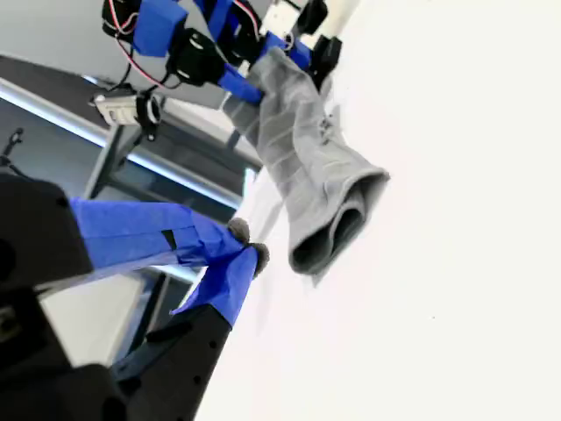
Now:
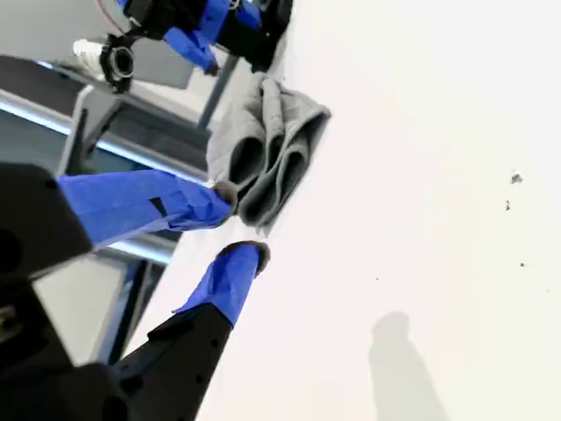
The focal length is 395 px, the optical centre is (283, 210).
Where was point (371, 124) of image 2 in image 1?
[434, 193]
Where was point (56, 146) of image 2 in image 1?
[90, 156]
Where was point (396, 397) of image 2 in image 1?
out of view
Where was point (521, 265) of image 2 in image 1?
out of view
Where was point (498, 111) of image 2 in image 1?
out of view
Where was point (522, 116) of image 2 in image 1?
out of view
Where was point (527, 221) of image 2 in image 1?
out of view
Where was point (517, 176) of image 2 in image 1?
out of view
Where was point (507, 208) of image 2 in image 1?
out of view
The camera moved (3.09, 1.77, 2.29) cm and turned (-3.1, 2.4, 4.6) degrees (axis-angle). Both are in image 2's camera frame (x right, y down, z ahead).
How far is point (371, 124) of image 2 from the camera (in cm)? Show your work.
In image 1: (434, 193)
Lens distortion: small
Without the rotation = (434, 193) rotated by (3.1, -2.4, -4.6) degrees = (413, 161)
Shift in x = 413 − 371 = 42 px
Pixels from centre = 413 − 283 = 130 px
Depth = (focal length × move right − pixels from centre × move ahead) ÷ shift = (395 × 3.09 − 130 × 2.29) ÷ 42 = (1220.55 − 297.7) ÷ 42 = 922.85 ÷ 42 = 22.0 cm
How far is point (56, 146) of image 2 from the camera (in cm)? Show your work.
In image 1: (90, 156)
Lens distortion: small
Without the rotation = (90, 156) rotated by (3.1, -2.4, -4.6) degrees = (63, 149)
Shift in x = 63 − 56 = 7 px, too small to triangulate
Depth by eye ≈ 260.3 cm
